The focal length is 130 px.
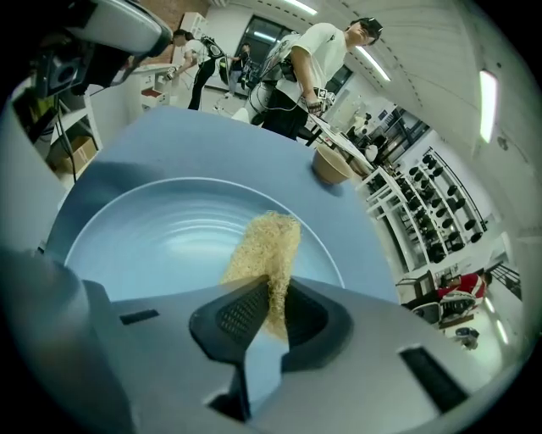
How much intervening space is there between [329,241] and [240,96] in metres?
4.548

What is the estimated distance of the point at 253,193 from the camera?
12.8 centimetres

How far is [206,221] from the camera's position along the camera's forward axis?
0.387ft

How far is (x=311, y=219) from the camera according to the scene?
0.655 ft

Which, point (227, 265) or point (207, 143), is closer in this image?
point (227, 265)

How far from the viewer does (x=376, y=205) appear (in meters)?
1.772

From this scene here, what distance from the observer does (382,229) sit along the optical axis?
7.073ft

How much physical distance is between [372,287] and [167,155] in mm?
403

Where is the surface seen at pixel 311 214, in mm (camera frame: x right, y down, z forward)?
(59, 3, 206)

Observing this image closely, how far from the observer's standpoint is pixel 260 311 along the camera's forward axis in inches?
3.41

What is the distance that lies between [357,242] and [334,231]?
0.219 ft

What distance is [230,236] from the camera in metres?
0.125

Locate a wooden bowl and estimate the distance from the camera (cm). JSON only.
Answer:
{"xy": [332, 167], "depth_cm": 24.0}

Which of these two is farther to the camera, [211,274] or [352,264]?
[352,264]

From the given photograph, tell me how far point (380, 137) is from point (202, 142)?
665.2 cm

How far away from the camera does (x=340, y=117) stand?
3.379 metres

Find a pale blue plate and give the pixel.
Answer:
[153,230]

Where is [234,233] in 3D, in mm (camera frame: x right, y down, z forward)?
(-43, 21, 127)

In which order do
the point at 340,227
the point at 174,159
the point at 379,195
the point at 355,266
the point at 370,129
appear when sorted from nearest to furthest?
the point at 174,159, the point at 355,266, the point at 340,227, the point at 379,195, the point at 370,129
